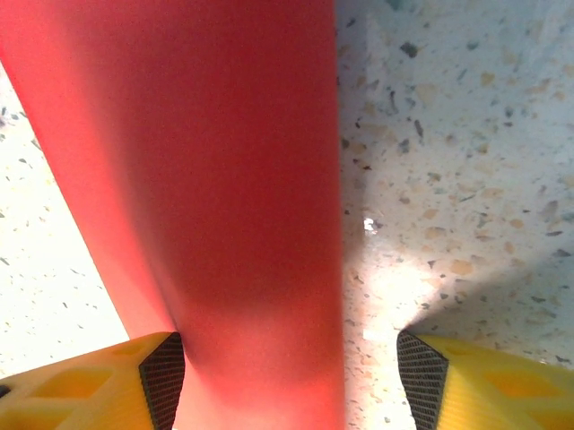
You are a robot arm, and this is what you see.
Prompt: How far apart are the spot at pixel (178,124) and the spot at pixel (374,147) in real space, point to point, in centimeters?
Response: My estimate is 3.7 cm.

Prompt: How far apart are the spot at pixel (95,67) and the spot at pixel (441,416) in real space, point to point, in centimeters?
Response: My estimate is 9.4 cm.

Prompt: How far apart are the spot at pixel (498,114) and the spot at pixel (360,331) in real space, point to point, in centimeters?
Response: My estimate is 6.2 cm.

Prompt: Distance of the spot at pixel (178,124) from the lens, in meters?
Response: It's roughly 0.062 m from the lens.

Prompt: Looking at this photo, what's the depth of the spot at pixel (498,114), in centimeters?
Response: About 5.8 cm.

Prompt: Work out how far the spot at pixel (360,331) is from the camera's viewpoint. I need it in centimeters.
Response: Around 9.4 cm.

